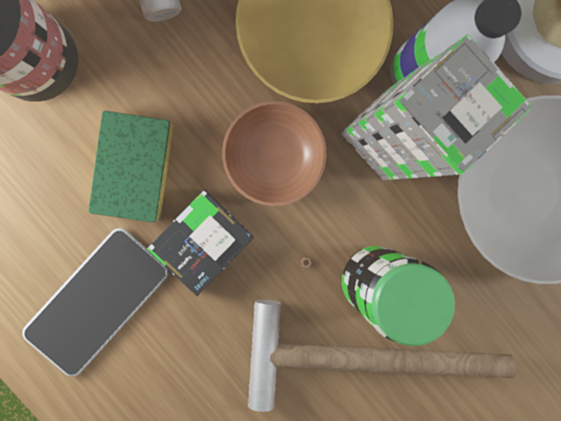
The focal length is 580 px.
Is the bowl @ (x=273, y=153) nearer to the camera than the jar @ (x=399, y=295), or the other way round?
Answer: The jar
Is the box @ (x=200, y=242) nearer to the camera than the point at (x=381, y=312), or the other way round?
Answer: The point at (x=381, y=312)
Depth estimate for the sponge @ (x=131, y=167), please. A rough figure will do.
Answer: About 56 centimetres
